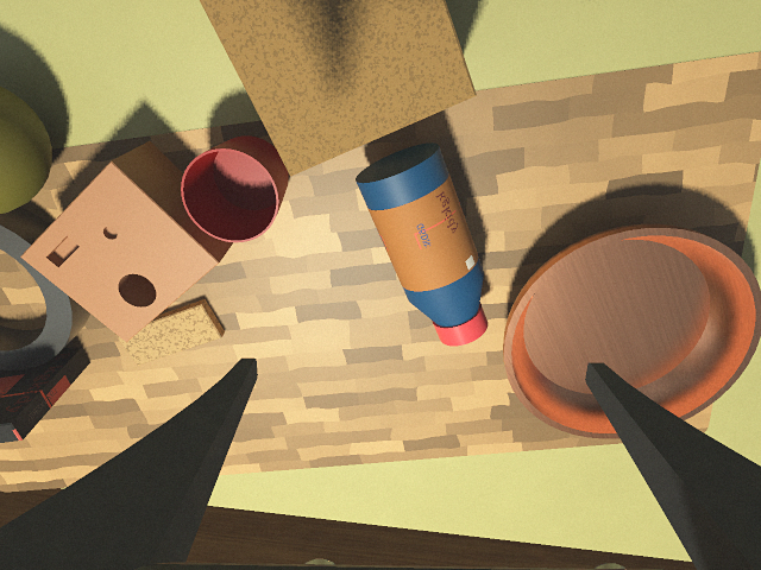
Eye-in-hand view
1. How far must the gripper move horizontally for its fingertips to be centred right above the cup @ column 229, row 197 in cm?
9
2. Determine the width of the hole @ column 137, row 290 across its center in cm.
2
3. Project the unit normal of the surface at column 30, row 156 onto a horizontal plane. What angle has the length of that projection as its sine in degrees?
79
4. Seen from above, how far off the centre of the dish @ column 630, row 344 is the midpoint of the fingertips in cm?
16
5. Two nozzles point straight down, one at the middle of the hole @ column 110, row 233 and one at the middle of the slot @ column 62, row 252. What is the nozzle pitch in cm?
3
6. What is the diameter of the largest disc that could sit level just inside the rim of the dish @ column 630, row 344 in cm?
13
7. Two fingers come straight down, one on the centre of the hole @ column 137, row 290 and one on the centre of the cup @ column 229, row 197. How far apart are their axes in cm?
8
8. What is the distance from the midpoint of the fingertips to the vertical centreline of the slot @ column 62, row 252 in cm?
18
